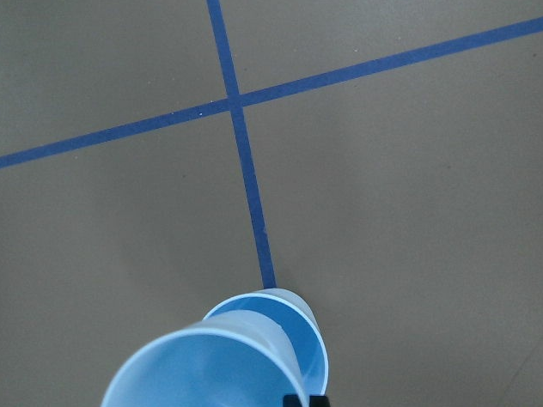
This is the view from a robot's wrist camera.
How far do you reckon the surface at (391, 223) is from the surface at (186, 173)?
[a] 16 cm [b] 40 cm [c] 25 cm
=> a
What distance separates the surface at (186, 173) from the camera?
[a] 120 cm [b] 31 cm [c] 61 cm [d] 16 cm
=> b
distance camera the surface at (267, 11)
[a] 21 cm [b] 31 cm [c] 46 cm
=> b
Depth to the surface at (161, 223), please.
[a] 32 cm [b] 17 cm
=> a
